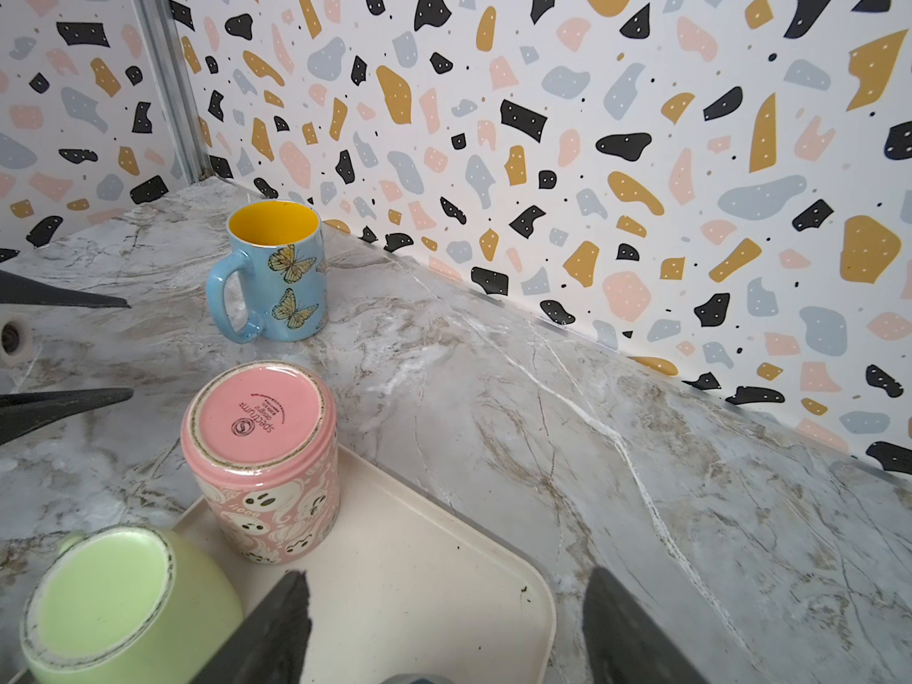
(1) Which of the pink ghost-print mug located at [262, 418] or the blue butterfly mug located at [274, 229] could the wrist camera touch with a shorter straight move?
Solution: the pink ghost-print mug
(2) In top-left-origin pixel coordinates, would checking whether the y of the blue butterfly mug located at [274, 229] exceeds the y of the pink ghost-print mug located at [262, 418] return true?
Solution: no
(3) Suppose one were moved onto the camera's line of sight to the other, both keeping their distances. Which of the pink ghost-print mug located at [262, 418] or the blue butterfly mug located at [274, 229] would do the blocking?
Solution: the pink ghost-print mug
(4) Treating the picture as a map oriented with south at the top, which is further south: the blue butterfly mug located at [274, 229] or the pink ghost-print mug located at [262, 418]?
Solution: the blue butterfly mug
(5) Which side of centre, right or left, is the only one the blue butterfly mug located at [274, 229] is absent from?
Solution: right
